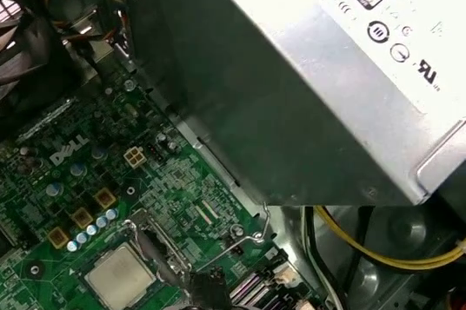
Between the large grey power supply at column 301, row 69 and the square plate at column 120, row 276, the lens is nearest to the large grey power supply.
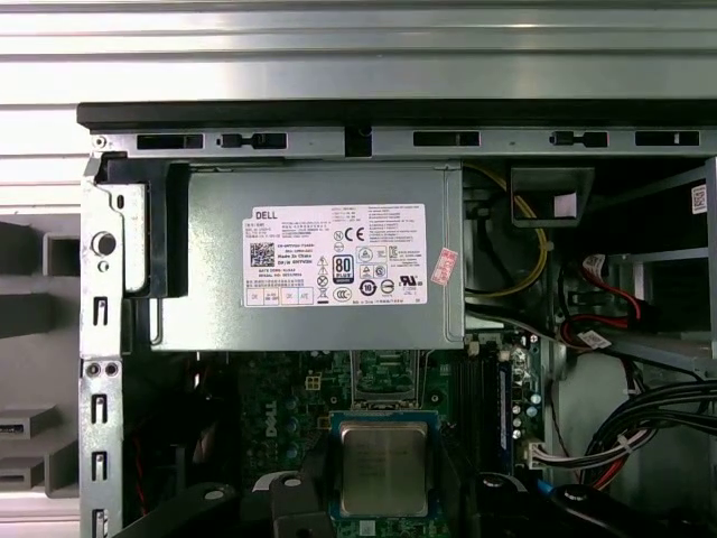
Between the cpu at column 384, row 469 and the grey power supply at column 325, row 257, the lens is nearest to the cpu.
